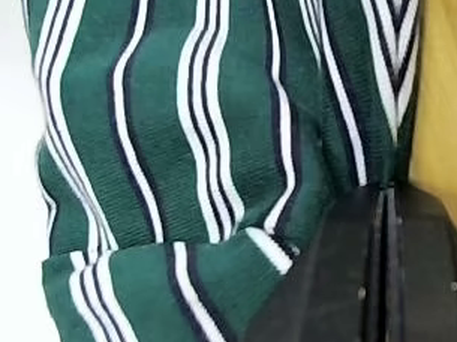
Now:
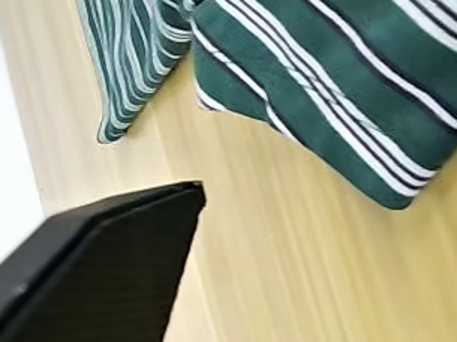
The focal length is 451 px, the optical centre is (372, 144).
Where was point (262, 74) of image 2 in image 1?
moved
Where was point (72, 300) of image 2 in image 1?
on the gripper
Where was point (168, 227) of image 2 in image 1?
on the gripper
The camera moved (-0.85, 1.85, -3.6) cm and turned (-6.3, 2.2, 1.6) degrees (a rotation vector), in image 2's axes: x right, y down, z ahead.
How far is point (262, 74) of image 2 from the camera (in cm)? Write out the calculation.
Same point in image 1: it moved, so can't triangulate
Depth ~ 16.4 cm
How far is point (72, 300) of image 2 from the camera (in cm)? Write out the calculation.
Same point in image 1: it moves with the camera, so can't triangulate
Depth ~ 6.0 cm
